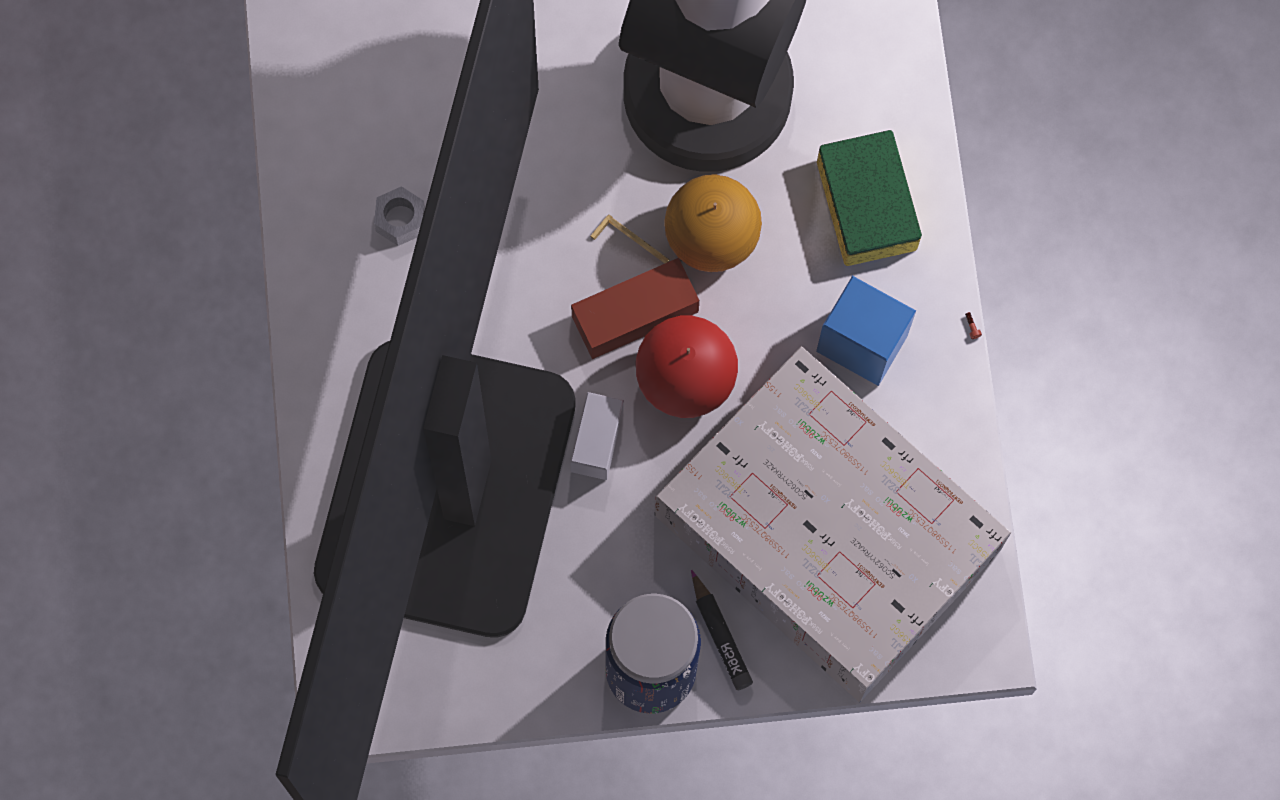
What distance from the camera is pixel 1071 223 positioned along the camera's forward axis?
3.298m

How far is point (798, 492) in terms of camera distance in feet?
7.274

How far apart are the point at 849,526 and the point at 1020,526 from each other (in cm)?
102.4

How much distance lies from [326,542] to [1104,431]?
1.244 metres

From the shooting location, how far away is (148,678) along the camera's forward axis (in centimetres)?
314.1

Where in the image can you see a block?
[865, 330]

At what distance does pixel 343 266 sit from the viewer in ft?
7.642

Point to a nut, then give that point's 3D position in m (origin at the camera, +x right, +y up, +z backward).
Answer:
(395, 201), at (-0.198, 0.161, -2.332)

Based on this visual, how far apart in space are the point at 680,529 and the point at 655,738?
3.044 feet

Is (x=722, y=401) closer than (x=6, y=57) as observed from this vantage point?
Yes

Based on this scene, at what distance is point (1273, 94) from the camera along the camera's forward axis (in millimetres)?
3345

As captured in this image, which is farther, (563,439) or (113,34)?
(113,34)

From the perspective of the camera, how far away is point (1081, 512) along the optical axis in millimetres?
3205

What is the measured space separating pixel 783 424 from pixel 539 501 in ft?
0.667

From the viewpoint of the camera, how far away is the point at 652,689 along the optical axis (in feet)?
6.972

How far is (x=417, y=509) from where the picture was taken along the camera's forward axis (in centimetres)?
208.6

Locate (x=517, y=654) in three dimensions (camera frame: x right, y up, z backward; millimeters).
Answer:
(-96, -199, -2243)

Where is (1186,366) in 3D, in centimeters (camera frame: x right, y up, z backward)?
(61.9, 3.8, -325.3)

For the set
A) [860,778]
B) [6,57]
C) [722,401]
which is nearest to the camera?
[722,401]
